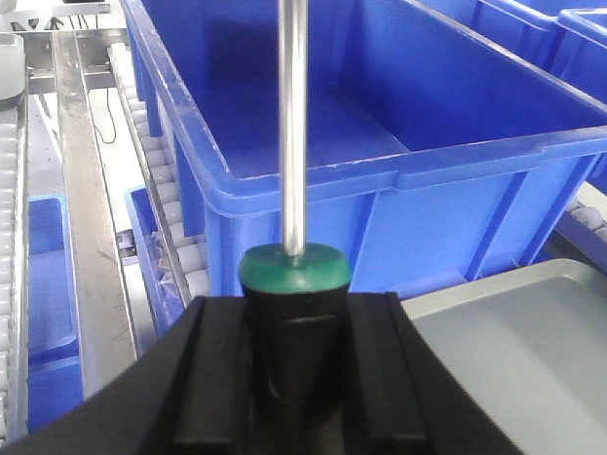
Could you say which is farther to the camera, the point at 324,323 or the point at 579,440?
the point at 579,440

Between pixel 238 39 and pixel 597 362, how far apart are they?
22.82 inches

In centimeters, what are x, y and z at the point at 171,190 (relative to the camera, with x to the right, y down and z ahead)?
(-15.1, -4.3, 55.1)

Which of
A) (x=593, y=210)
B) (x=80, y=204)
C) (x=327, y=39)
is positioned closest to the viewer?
(x=80, y=204)

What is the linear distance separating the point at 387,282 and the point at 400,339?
1.058 ft

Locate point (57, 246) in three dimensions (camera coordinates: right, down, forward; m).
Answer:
(-0.591, 0.047, 1.162)

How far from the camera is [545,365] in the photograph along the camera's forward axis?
0.41m

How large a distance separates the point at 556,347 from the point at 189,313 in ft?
1.33

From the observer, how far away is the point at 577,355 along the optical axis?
0.42m

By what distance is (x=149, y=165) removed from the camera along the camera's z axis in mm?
590

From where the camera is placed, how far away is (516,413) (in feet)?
1.22

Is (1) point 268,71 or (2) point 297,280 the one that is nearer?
(2) point 297,280

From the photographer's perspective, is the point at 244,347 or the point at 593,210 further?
the point at 593,210

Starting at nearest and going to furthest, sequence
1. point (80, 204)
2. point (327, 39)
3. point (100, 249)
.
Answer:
point (100, 249) → point (80, 204) → point (327, 39)

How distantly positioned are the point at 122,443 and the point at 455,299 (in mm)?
414

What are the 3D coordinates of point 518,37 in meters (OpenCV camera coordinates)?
(0.290, -0.257, 0.651)

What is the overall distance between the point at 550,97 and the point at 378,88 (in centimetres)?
28.4

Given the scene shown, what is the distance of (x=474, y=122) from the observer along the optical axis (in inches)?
20.84

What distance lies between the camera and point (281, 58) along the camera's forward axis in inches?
4.46

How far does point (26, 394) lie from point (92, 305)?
8.1 cm

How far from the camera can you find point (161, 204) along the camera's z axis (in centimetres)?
54.4

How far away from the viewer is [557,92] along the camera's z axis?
0.43m

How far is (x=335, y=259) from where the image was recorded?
11.1 centimetres
